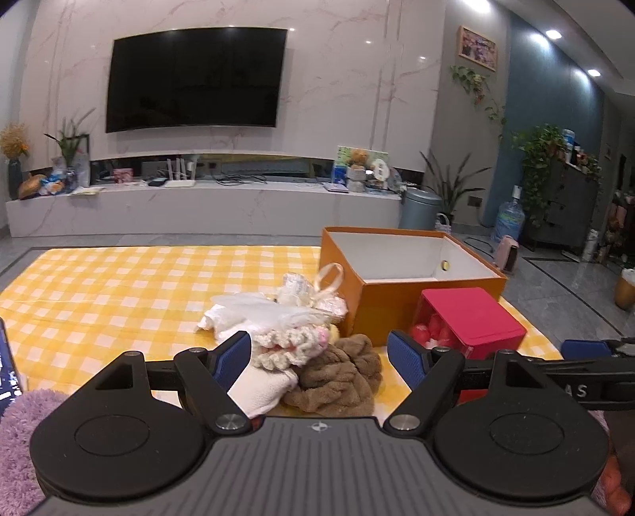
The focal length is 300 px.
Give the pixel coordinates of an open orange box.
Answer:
(397, 298)

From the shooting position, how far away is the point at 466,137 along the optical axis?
80.16 inches

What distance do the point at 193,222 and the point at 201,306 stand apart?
4.787 ft

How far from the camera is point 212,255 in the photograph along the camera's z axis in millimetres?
640

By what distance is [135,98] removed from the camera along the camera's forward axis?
1.425 meters

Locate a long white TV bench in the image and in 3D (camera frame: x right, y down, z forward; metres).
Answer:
(206,206), at (-0.688, -0.366, 1.731)

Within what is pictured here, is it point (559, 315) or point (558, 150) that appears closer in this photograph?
point (559, 315)

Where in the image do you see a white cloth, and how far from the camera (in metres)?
(266, 387), 0.275 metres

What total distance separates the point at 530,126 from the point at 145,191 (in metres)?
3.253

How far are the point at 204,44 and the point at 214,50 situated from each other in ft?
0.277

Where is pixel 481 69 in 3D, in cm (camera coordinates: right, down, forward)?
(135.7, -162.3, 176.6)

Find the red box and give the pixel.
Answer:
(472, 318)

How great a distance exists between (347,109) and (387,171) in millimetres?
528

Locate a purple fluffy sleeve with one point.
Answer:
(24, 433)

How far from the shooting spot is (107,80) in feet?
4.467

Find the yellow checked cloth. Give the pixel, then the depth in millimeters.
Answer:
(119, 286), 479 millimeters

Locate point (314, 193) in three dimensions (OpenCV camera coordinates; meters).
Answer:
(-0.018, -0.451, 1.822)

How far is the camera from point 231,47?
141.0cm

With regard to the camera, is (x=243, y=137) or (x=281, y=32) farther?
(x=243, y=137)

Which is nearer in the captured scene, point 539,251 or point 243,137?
point 243,137

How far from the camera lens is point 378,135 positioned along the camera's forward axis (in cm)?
194.8

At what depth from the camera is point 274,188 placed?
178.5 centimetres

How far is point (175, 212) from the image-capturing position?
5.583 feet
